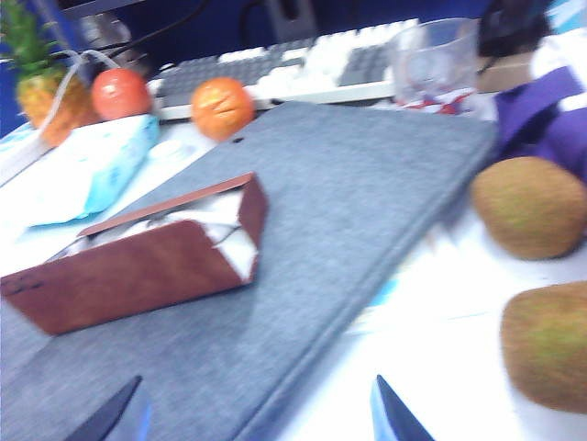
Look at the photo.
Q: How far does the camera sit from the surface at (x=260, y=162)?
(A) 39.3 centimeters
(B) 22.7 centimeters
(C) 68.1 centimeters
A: A
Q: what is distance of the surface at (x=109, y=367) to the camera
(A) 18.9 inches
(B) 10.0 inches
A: B
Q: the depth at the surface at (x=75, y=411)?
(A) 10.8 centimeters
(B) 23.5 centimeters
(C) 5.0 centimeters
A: B
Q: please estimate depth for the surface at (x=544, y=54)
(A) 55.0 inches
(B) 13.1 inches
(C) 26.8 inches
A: B
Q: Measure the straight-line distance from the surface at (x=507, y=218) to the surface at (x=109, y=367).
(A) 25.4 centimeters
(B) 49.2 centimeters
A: A
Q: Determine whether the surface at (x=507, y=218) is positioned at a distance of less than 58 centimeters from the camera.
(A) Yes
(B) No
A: A
